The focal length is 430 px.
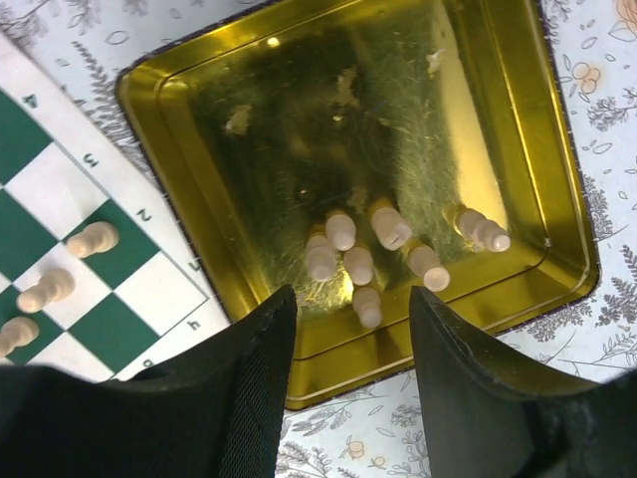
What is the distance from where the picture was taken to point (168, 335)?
0.255m

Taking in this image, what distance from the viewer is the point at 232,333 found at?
0.101 metres

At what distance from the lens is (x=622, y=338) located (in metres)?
0.260

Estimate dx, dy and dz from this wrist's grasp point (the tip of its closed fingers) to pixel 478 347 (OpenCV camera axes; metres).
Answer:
(0.021, 0.003, -0.061)

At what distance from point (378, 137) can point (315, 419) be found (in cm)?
17.8

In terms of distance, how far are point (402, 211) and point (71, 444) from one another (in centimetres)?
21.0

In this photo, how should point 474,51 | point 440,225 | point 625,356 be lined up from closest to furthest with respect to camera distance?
point 474,51, point 440,225, point 625,356

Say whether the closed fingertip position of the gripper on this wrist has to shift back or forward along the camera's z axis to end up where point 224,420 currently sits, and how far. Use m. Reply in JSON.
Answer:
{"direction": "back", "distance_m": 0.081}

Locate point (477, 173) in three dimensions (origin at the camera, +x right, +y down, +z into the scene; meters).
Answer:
(0.087, -0.036, 0.229)

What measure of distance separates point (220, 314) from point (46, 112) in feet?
0.441

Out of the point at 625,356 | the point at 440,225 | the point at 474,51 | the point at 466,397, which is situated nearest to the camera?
the point at 466,397

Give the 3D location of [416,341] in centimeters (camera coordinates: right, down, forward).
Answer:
(2.9, 3.0, 12.6)

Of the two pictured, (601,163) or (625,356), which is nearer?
(601,163)

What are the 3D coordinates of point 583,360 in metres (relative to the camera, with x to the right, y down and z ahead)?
(0.173, 0.080, 0.264)

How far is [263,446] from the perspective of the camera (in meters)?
0.094

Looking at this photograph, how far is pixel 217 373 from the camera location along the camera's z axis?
0.076m

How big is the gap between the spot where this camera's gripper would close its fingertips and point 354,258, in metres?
0.078

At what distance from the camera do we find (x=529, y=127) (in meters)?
0.215

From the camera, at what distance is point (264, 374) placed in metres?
0.095

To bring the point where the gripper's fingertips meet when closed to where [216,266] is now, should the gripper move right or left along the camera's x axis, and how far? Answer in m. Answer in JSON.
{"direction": "left", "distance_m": 0.059}

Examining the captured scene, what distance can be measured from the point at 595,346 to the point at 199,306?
249 mm

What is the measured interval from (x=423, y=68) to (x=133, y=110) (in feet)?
0.448

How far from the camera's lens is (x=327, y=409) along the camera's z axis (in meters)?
0.271

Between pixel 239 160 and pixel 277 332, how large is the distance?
13.7cm

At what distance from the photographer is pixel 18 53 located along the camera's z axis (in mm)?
216

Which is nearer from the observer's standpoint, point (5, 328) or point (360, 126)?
point (360, 126)
